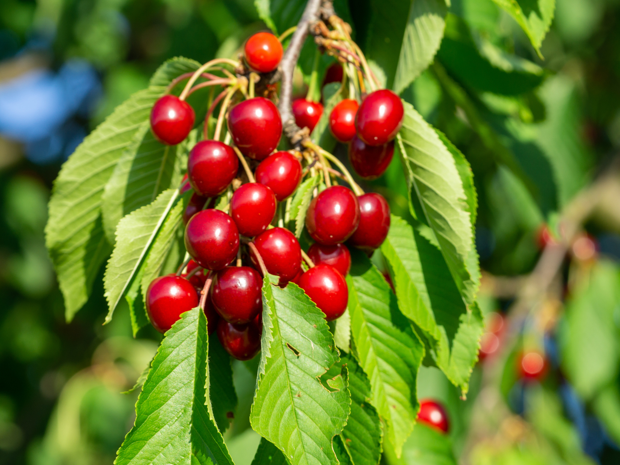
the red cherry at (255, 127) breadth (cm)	2.0
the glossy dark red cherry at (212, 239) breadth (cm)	2.1
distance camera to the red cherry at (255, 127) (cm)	33.2
